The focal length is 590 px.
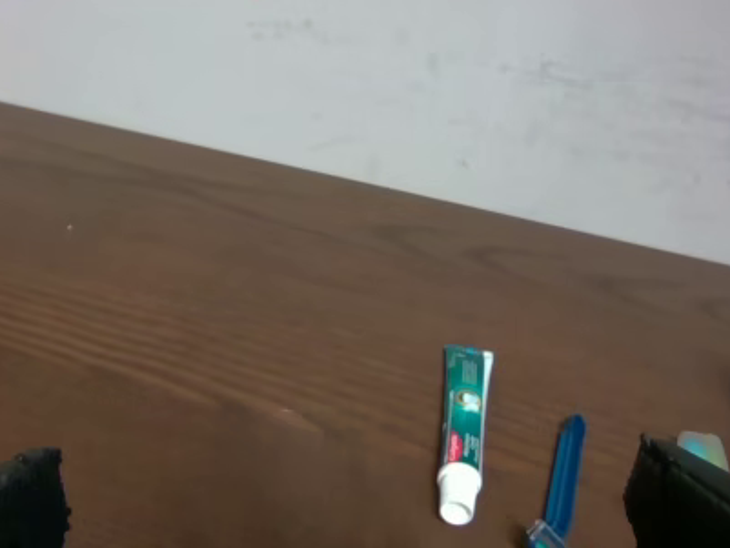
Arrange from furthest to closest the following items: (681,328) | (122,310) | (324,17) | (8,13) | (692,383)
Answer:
(8,13)
(324,17)
(681,328)
(692,383)
(122,310)

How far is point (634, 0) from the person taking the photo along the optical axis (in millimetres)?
507

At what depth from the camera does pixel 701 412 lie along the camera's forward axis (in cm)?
40.4

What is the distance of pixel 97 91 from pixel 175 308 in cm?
35.4

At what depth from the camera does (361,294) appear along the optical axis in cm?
44.8

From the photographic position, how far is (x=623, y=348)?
451 mm

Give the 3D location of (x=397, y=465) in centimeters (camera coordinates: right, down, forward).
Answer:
(1.7, 10.2, 31.8)

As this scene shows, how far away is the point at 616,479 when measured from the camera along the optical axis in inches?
13.32

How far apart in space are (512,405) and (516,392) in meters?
0.01

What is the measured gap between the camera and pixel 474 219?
595mm

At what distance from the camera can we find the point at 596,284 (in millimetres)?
526

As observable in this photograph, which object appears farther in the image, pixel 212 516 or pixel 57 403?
pixel 57 403

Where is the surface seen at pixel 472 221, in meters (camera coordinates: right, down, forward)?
(0.106, -0.053, 0.594)

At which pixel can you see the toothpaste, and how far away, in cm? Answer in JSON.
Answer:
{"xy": [465, 432], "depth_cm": 31.7}

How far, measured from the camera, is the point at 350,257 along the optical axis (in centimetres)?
49.0

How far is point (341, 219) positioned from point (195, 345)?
8.56 inches

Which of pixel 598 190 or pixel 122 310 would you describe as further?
pixel 598 190

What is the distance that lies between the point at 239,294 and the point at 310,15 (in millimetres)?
290
